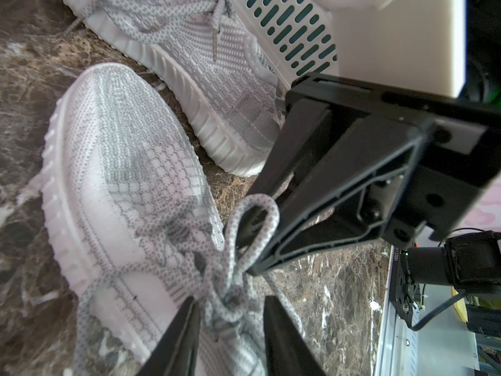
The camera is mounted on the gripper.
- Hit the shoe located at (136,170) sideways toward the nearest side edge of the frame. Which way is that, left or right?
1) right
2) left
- 2)
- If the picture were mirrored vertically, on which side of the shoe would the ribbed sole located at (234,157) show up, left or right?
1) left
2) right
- 2)
